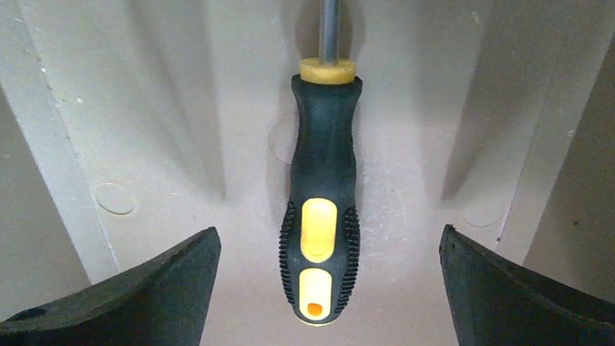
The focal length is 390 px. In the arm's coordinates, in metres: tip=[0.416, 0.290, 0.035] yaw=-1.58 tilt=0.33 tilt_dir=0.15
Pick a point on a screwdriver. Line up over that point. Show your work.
Screwdriver: pixel (322, 201)
Spot straight below the gripper: (328, 235)
Gap right in the image ≈ -0.001 m
Gap up in the image ≈ 0.022 m
Image right, in the arm's axes = (cos(yaw), sin(yaw)) = (cos(-1.58), sin(-1.58)) = (-0.009, -1.000)
Image up, in the arm's axes = (-sin(yaw), cos(yaw)) = (1.000, -0.009)
Move = gap right * image right + gap up * image up = -0.001 * (-0.009, -1.000) + 0.022 * (1.000, -0.009) = (0.022, 0.001) m
New position = tip + move = (0.416, 0.290) + (0.022, 0.001) = (0.438, 0.291) m
Distance to move = sqrt(0.022^2 + 0.001^2) = 0.022 m
Lined up already (within 0.02 m)? 0.022 >= 0.02, so no
